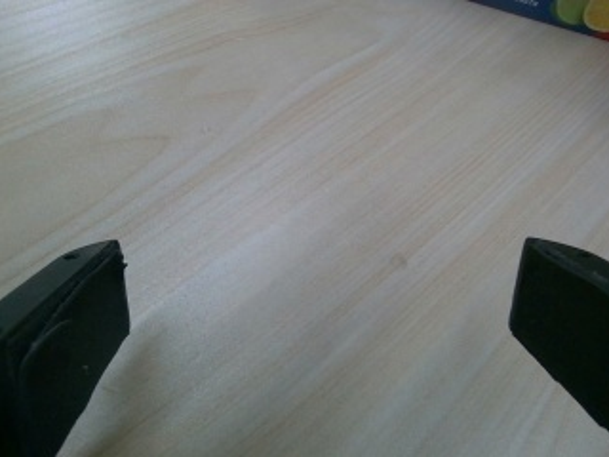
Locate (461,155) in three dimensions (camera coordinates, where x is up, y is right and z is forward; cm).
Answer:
(3.1, 6.5, 17.7)

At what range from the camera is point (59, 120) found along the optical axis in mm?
140

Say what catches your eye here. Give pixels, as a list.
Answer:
- box (598, 18)

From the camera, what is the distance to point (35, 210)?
12.5 centimetres

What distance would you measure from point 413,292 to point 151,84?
12.4 centimetres

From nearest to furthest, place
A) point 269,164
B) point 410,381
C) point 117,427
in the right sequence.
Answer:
point 117,427, point 410,381, point 269,164

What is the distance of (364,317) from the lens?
0.136m

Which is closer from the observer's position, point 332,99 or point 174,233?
point 174,233

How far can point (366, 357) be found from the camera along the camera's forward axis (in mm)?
131

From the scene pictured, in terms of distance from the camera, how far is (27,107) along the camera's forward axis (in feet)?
0.455

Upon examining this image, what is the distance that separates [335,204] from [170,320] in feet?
0.229

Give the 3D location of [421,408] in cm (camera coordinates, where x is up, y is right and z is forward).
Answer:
(-5.5, 3.5, 12.8)

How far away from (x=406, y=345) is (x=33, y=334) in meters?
0.108

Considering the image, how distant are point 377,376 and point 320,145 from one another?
86 millimetres

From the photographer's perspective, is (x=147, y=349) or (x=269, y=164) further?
(x=269, y=164)

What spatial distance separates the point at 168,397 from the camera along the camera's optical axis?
0.369 feet

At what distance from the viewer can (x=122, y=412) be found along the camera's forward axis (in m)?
0.108

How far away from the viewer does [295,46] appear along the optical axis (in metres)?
0.181
